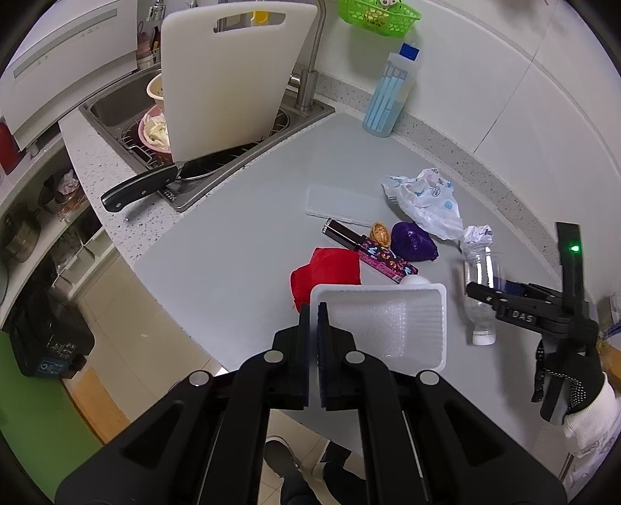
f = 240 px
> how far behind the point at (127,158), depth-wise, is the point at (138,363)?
The camera's distance to the point at (138,363) is greater than its distance to the point at (127,158) by 500 millimeters.
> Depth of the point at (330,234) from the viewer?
The camera sees the point at (330,234) at a depth of 286 millimeters.
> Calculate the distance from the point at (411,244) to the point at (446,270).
distance from the point at (411,244) to the point at (446,270) is roughly 81 millimeters
